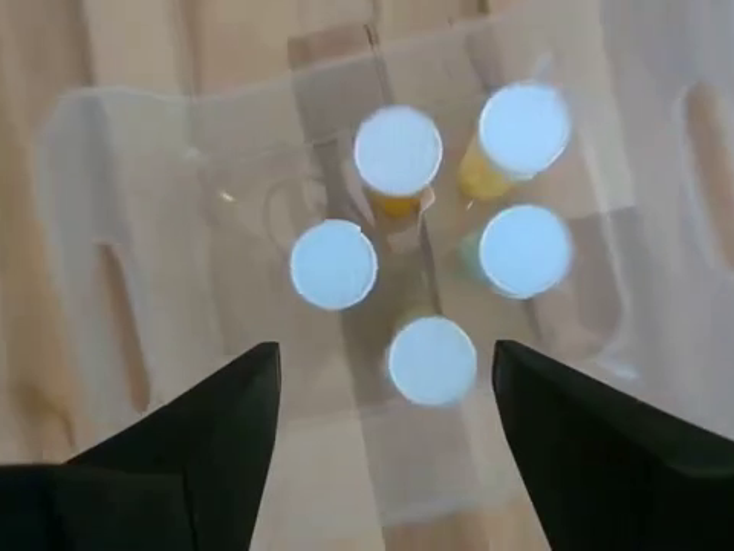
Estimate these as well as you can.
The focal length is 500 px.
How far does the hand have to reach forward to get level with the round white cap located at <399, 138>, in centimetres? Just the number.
5.6

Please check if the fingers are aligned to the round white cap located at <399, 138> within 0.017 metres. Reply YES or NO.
NO

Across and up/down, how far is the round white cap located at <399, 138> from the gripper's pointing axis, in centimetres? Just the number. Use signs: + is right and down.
(0.5, -4.2)

